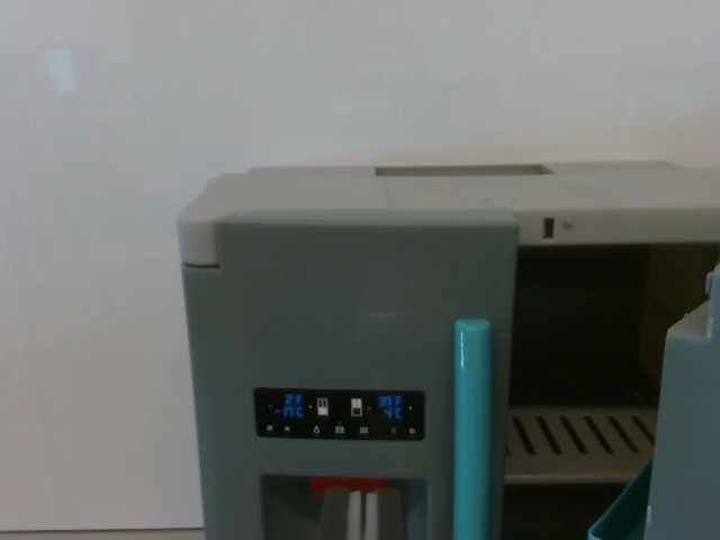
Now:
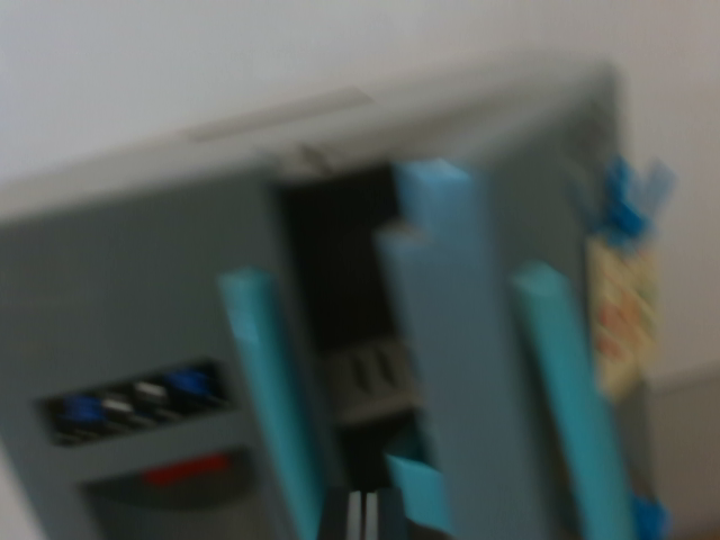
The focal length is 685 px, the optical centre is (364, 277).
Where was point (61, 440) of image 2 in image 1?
[263, 429]
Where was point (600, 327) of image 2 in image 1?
out of view
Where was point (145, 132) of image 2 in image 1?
[342, 157]
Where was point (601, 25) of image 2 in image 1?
out of view
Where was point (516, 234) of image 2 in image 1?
out of view
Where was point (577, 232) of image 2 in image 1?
out of view
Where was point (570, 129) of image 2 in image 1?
out of view
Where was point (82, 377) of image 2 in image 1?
[303, 378]
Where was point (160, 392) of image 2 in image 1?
[364, 409]
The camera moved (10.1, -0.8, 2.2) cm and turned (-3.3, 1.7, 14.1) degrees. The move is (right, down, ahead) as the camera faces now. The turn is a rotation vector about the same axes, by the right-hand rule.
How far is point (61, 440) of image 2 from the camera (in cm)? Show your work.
Match in image 1: (263, 429)
Lens distortion: small
Corrected for the turn = (263, 429) rotated by (3.3, -1.7, -14.1) degrees = (279, 411)
Disparity in x = 279 − 61 = 218 px
Pixels from centre = 279 − 364 = -85 px
Depth = (focal length × move right − pixels from centre × move ahead) / disparity = (685 × 10.1 − (-85) × 2.2) / 218 = (6918.5 − (-187)) / 218 = 7105.5 / 218 = 32.6 cm
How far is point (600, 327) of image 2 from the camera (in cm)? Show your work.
Match in image 1: out of view, so can't triangulate
Depth ≈ 32.0 cm
